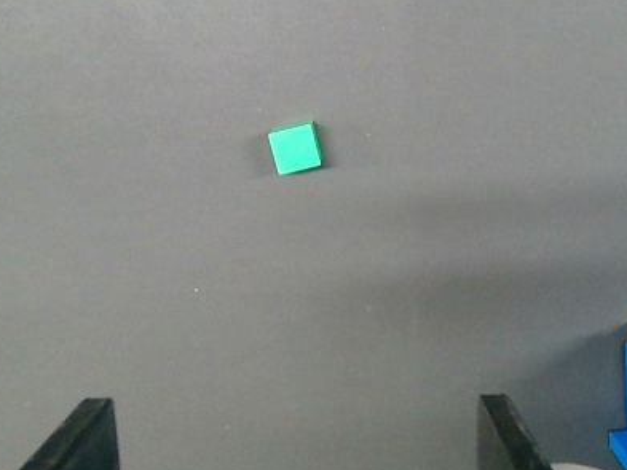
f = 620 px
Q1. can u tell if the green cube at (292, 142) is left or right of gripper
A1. left

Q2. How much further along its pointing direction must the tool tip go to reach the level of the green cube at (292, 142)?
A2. approximately 14.1 inches

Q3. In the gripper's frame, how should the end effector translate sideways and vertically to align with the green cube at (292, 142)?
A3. 1.1 inches left and 3.2 inches up

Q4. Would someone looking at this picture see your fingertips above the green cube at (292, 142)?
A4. no

